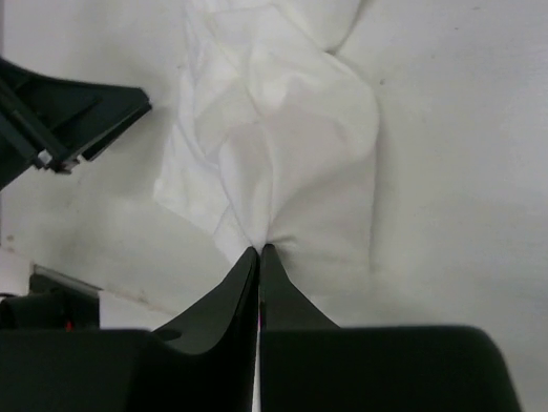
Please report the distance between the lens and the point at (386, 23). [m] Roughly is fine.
0.23 m.
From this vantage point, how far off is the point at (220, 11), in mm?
284 mm.
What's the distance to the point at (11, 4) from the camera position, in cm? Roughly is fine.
62 cm.
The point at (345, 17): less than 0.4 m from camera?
Yes.
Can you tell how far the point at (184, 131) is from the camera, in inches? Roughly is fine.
13 in.
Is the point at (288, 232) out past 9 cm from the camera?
Yes.
